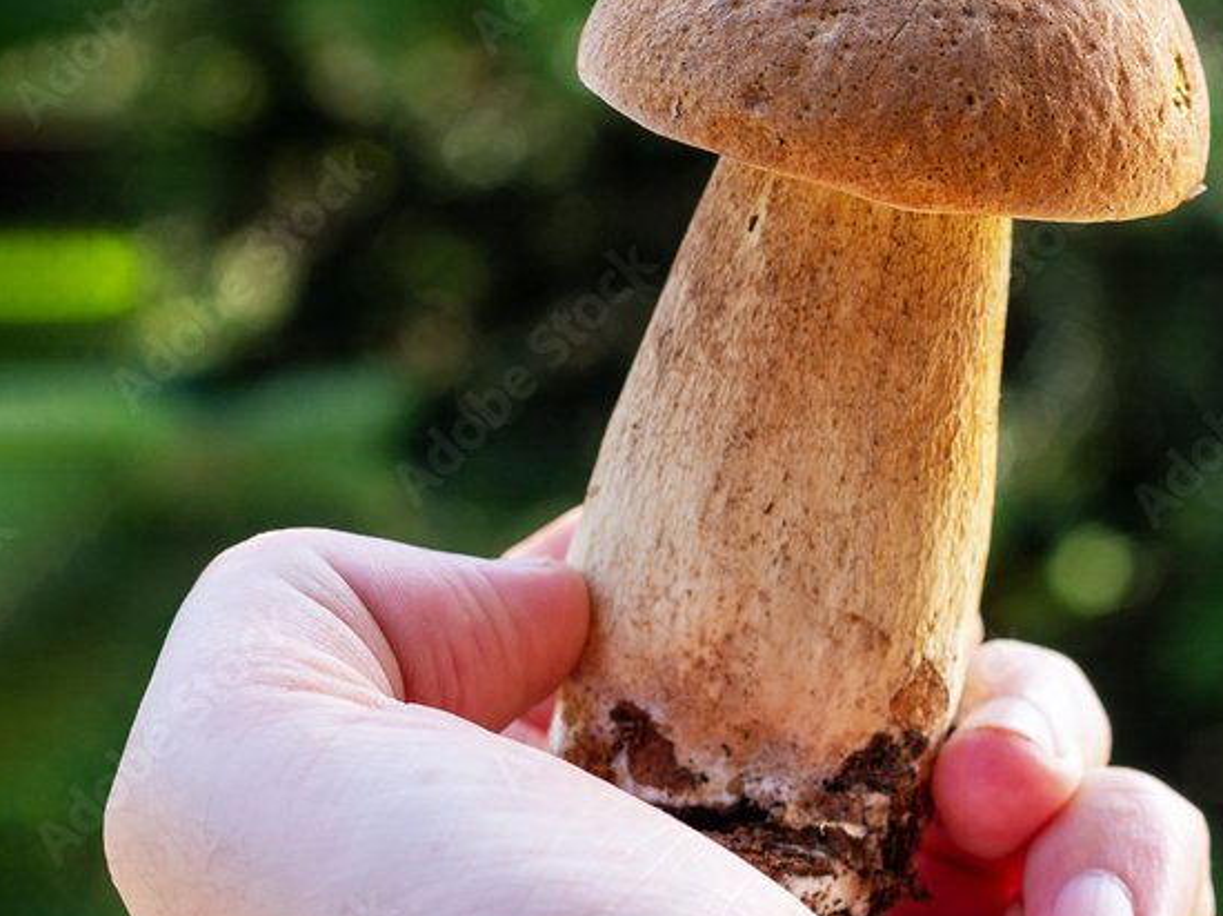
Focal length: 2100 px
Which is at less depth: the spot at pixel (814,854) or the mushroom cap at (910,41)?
The mushroom cap at (910,41).
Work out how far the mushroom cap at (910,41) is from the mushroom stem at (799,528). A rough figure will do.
Approximately 0.07 m.
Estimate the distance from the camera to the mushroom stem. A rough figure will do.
Approximately 0.27 m.
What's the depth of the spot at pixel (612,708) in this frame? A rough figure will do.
Approximately 0.28 m.
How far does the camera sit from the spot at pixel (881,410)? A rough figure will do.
Approximately 0.26 m.
